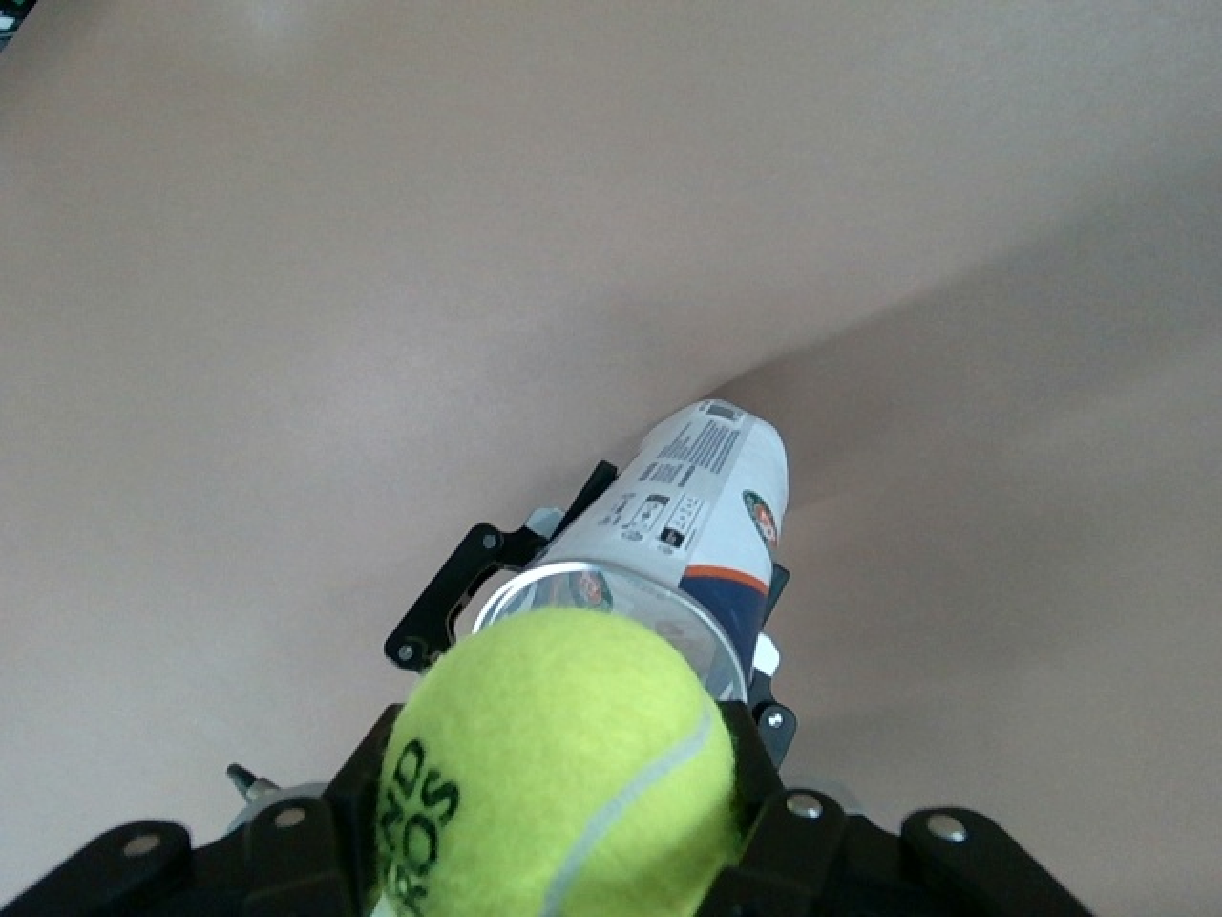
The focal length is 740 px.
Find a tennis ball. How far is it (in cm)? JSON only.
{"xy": [558, 765], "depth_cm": 10.0}
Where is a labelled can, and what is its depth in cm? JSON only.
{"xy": [673, 553], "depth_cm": 17.1}
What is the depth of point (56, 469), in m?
0.486
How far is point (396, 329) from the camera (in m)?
0.381
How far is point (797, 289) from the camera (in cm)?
33.1
